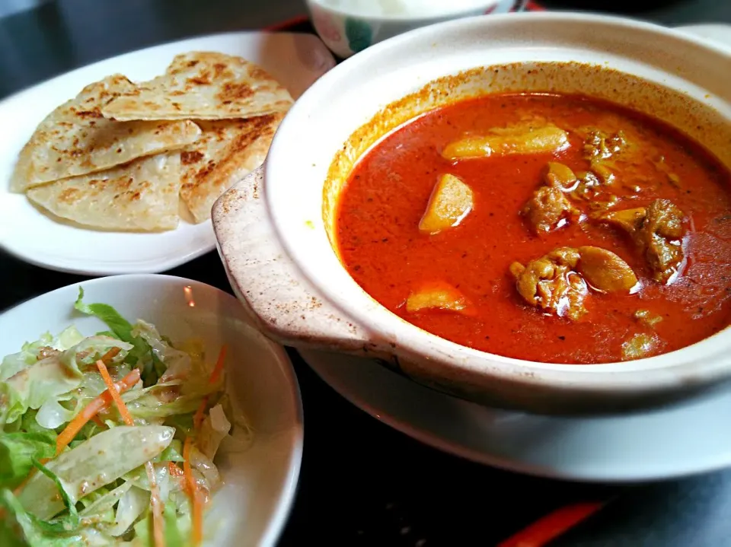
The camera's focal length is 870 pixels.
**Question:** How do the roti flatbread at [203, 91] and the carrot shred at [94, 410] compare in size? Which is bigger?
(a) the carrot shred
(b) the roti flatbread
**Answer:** (b)

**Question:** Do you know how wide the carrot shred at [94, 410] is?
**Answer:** 0.4 cm.

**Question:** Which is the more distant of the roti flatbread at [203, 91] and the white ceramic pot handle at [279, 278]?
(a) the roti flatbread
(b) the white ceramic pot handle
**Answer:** (a)

